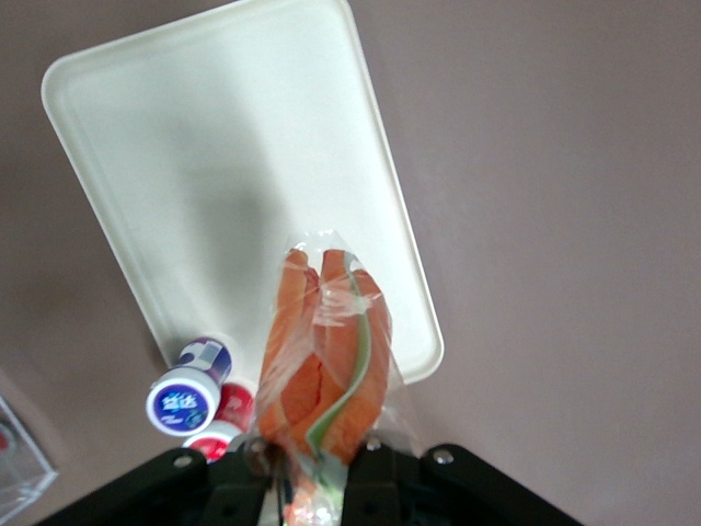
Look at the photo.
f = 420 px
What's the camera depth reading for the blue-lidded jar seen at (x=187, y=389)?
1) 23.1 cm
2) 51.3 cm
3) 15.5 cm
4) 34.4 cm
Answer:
4
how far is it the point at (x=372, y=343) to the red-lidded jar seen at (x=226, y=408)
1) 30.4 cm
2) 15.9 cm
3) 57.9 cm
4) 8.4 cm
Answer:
1
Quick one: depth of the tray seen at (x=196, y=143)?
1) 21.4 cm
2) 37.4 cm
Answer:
2
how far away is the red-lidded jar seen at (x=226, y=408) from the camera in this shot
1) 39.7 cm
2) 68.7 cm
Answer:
1
